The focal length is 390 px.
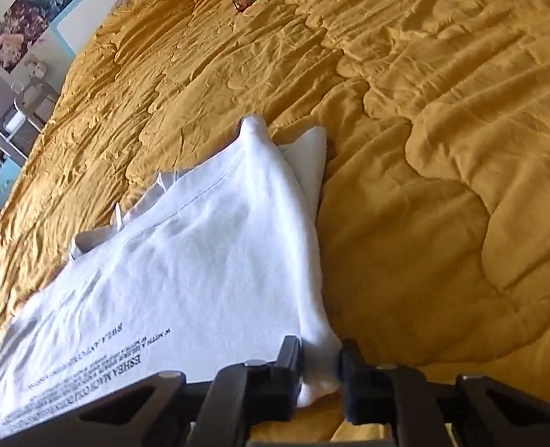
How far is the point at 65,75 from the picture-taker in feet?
6.111

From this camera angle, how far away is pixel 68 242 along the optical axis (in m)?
0.566

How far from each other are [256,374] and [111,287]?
10.12 inches

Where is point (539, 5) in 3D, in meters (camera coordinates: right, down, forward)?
(0.265, -0.239, 0.296)

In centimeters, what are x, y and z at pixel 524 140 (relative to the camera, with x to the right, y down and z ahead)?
(14.6, -5.3, 19.7)

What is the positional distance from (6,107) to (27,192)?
1.199 m

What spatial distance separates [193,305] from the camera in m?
0.227

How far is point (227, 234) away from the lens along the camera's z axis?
25.4cm

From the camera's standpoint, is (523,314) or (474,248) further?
(474,248)

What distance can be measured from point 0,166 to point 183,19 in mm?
1341

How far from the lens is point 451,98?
0.833ft

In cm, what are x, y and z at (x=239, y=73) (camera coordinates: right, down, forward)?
(-5.8, -22.7, 56.7)

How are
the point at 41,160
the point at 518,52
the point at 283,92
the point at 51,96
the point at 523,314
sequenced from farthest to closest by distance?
the point at 51,96 → the point at 41,160 → the point at 283,92 → the point at 518,52 → the point at 523,314

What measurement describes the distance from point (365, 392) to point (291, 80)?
16.83 inches

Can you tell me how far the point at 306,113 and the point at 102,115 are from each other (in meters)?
0.908

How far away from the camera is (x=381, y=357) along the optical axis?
16.5cm

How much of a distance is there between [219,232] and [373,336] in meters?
0.127

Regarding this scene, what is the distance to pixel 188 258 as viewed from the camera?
26.2 centimetres

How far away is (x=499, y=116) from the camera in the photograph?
22.4 cm

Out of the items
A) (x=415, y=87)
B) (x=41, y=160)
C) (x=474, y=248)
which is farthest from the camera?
(x=41, y=160)

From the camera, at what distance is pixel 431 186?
0.707ft

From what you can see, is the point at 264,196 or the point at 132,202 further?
the point at 132,202
